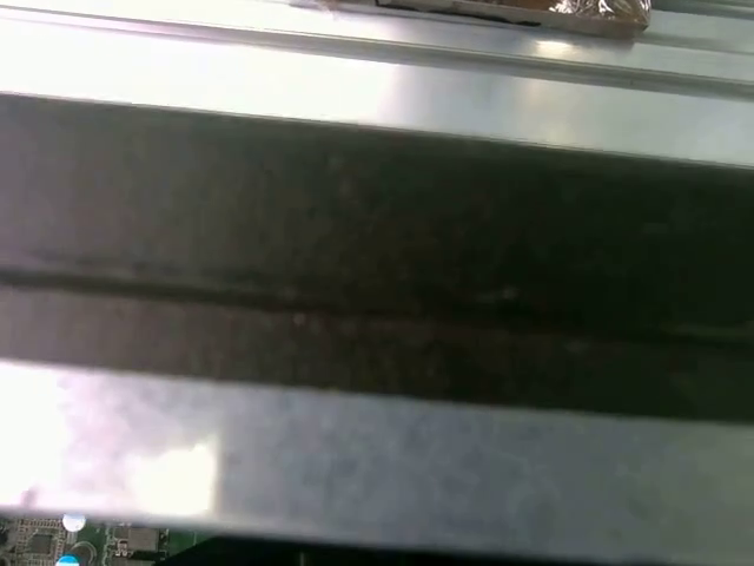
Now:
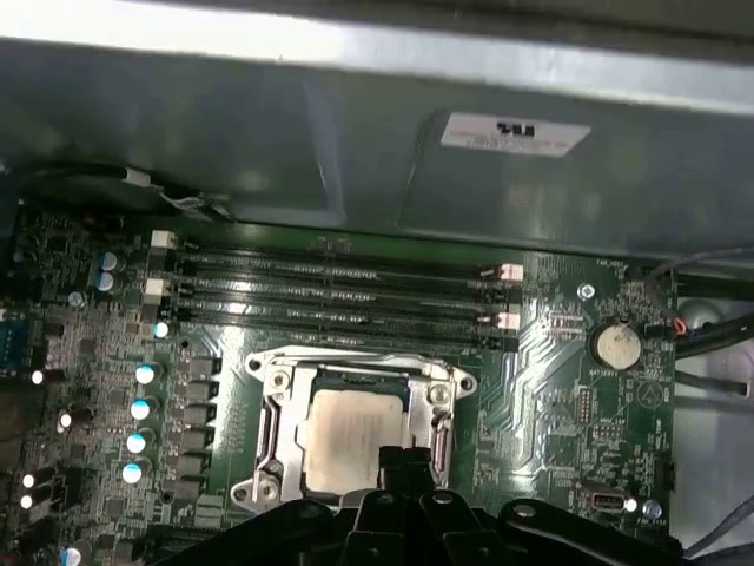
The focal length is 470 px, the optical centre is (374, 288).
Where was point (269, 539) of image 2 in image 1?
on the gripper
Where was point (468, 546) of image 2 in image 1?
on the gripper
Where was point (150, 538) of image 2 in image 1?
out of view
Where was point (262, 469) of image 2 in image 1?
out of view
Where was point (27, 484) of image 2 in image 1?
out of view
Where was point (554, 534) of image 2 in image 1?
on the gripper
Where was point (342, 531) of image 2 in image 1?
on the gripper
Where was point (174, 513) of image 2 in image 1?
out of view
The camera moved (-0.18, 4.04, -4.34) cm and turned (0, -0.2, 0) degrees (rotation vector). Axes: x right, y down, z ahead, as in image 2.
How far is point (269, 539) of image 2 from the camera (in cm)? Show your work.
Match in image 1: it moves with the camera, so can't triangulate
Depth by eye ≈ 9.7 cm
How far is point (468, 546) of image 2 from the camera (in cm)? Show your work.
Match in image 1: it moves with the camera, so can't triangulate
Depth by eye ≈ 8.9 cm
